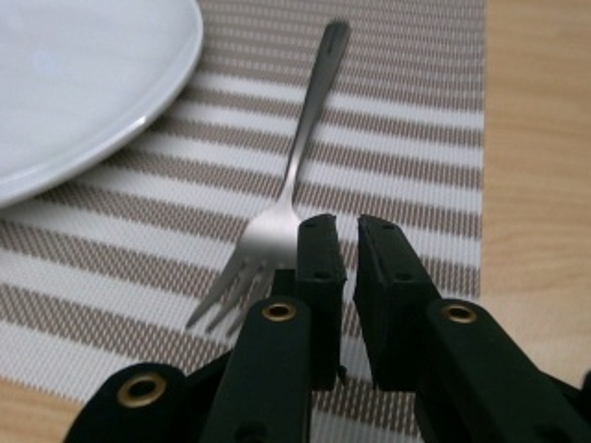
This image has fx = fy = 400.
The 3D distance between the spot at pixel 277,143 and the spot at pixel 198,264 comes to 6 centimeters.
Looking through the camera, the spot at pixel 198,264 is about 14 centimeters away.
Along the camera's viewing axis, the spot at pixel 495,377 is 5 centimeters out.
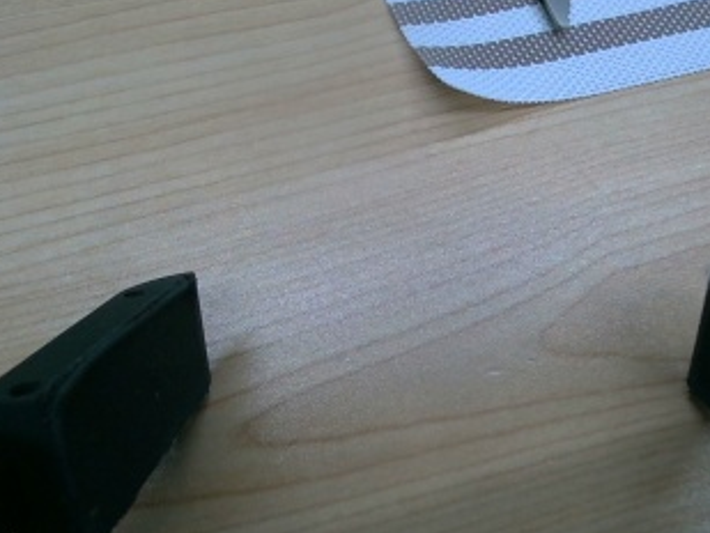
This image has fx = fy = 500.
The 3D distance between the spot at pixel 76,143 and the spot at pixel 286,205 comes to 6 centimeters.
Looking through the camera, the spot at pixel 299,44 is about 14 centimeters away.
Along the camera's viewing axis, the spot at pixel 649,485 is 8 centimeters out.
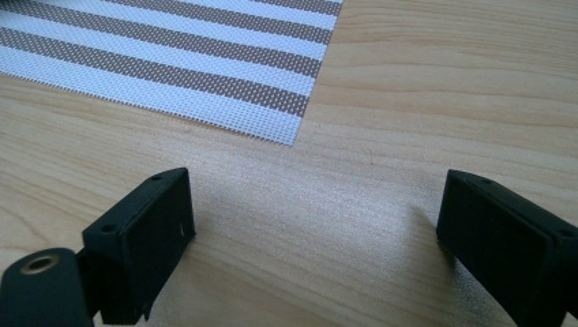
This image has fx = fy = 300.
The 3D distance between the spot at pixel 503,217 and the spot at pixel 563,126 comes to 9 centimeters.
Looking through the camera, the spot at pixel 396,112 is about 13 centimeters away.
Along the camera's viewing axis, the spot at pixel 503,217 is 6 centimeters out.
